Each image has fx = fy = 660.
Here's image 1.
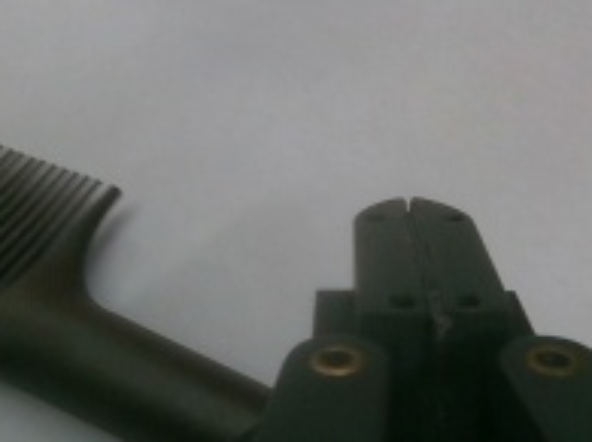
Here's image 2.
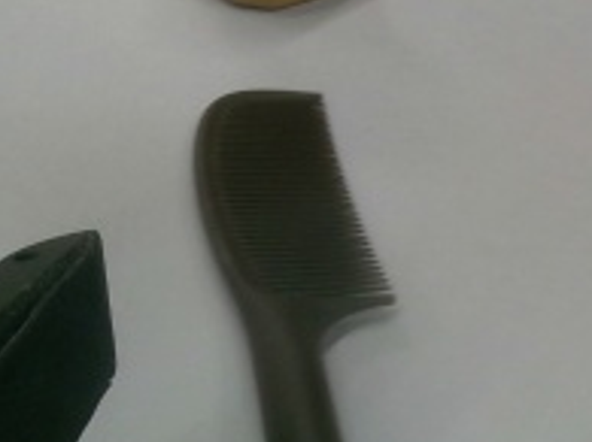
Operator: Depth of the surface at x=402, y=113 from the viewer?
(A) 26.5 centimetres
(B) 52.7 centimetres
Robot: (A)
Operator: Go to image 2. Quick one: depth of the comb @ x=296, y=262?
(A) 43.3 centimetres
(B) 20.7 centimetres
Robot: (B)
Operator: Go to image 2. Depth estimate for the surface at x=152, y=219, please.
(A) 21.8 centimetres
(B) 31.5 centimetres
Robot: (A)
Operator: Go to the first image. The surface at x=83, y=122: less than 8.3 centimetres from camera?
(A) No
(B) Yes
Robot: (A)
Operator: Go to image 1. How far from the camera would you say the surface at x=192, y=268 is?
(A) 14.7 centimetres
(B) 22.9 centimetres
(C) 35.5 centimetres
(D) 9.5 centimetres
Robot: (A)
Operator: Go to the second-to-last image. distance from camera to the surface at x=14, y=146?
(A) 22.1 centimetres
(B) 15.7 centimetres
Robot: (B)
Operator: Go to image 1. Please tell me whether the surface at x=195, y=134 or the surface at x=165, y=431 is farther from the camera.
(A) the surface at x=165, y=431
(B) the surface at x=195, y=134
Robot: (B)
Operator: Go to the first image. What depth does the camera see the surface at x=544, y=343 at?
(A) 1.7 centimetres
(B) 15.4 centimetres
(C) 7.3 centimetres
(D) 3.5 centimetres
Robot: (C)
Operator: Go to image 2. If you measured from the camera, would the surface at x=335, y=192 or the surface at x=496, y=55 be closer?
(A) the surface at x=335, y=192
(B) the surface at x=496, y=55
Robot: (A)
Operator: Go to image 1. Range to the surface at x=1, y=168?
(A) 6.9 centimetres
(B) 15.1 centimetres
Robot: (B)
